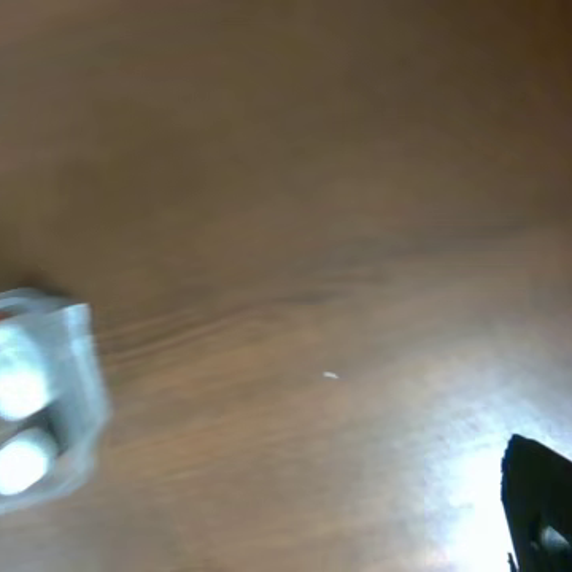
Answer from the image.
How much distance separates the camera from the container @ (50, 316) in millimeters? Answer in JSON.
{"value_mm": 367}

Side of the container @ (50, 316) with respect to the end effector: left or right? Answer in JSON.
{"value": "left"}

